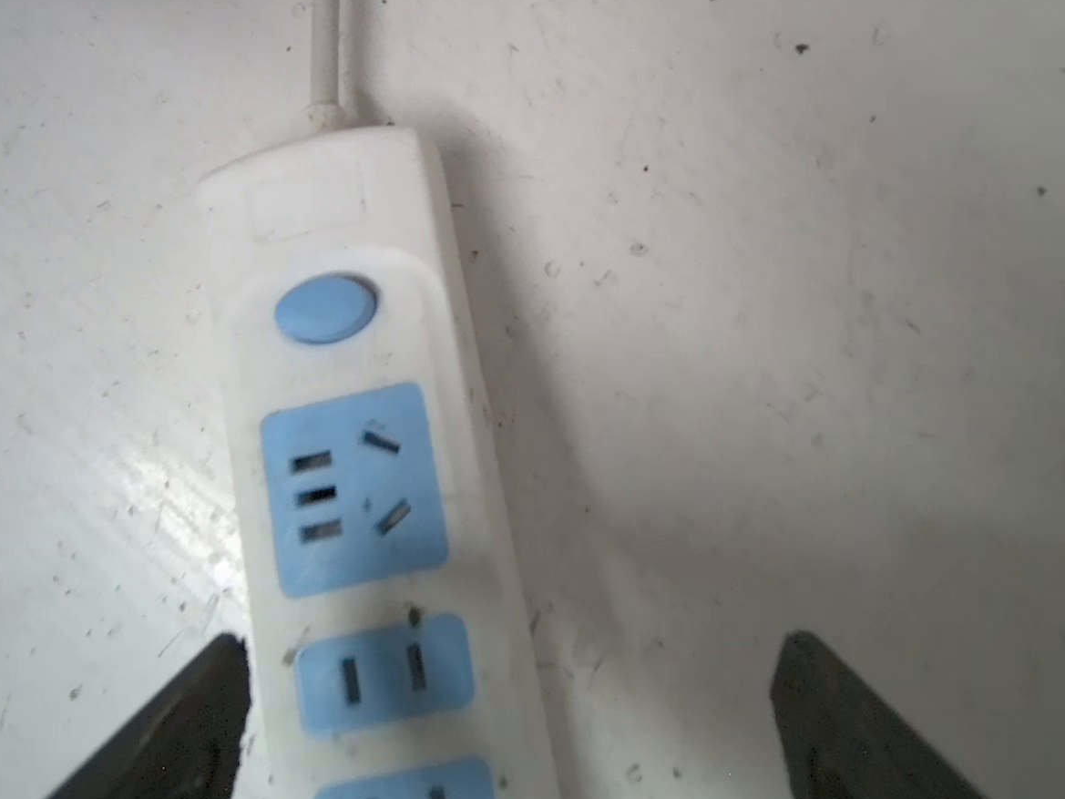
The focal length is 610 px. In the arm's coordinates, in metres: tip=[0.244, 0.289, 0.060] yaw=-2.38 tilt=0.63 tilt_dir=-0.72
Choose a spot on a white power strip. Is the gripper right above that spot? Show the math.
White power strip: pixel (401, 703)
Where the gripper would land: (518, 612)
Error right in the image ≈ -0.024 m
Error up in the image ≈ -0.016 m
Image right, in the arm's axes = (cos(yaw), sin(yaw)) = (cos(-2.38), sin(-2.38)) = (-0.724, -0.690)
Image up, in the arm's axes = (-sin(yaw), cos(yaw)) = (0.690, -0.724)
Move = error right × image right + error up × image up = -0.024 × (-0.724, -0.690) + (-0.016) × (0.690, -0.724) = (0.006, 0.028) m
New position = tip + move = (0.244, 0.289) + (0.006, 0.028) = (0.250, 0.317) m
Distance to move = √(0.006² + 0.028²) = 0.029 m
Lined up (within 0.02 m)? 0.029 ≥ 0.02, so no
